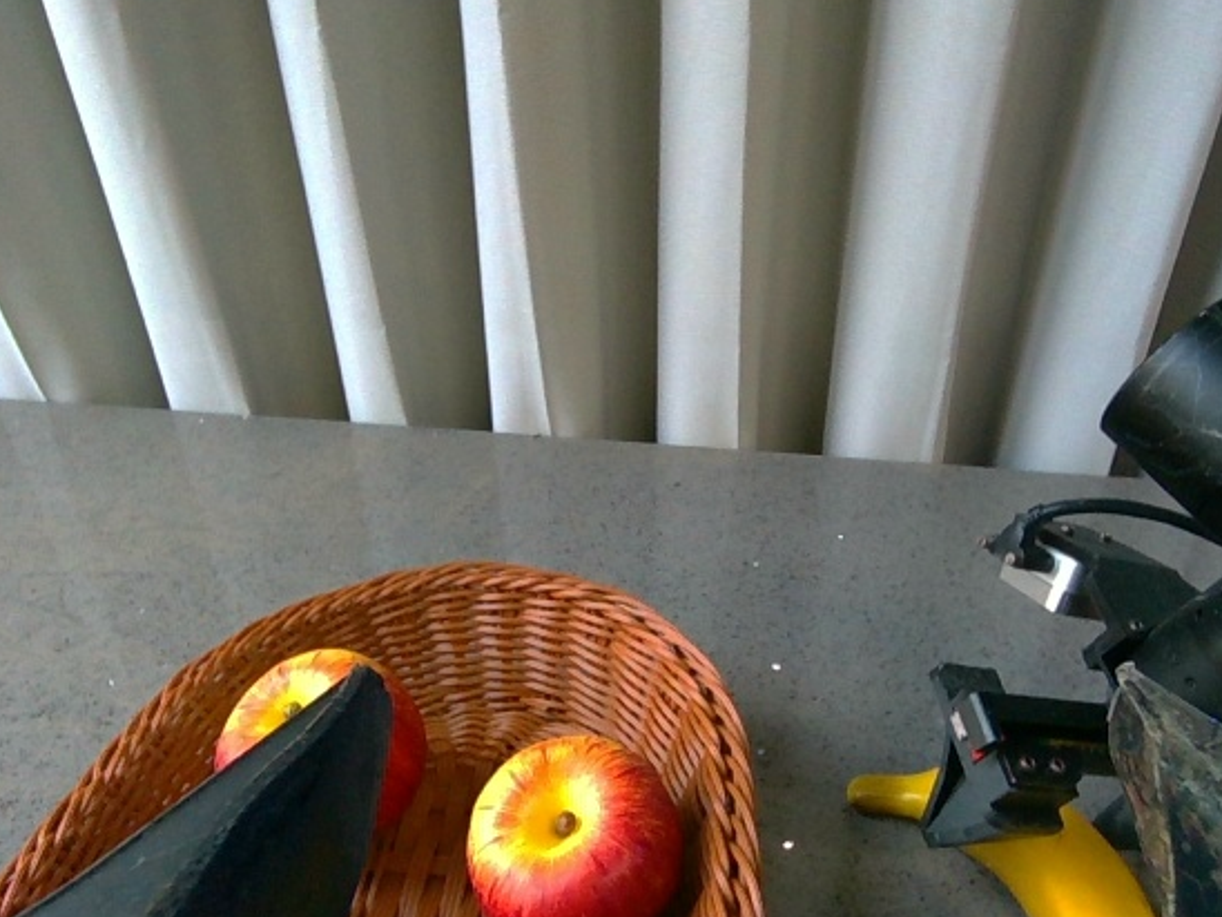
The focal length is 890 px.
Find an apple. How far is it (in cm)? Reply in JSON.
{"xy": [576, 824], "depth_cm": 28.2}
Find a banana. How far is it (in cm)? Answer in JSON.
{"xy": [1087, 906], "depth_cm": 30.3}
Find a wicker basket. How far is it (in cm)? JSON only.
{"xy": [511, 657], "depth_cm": 41.1}
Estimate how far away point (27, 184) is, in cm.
63.7
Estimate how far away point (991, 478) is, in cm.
64.2
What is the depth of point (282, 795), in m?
0.076
